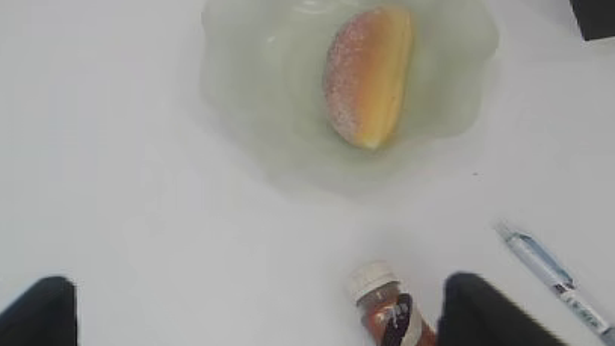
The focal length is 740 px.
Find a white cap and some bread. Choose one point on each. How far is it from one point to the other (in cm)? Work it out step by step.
White cap: at (373, 274), depth ≈ 49.8 cm
Bread: at (364, 80), depth ≈ 53.0 cm
Offset across the image ≈ 13.2 cm
Depth offset = 53.0 - 49.8 = 3.2 cm
Distance = sqrt(offset across the image^2 + depth offset^2) = sqrt(13.2^2 + 3.2^2) = 13.6 cm
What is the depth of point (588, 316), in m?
0.501
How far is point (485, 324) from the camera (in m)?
0.099
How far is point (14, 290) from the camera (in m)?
0.559
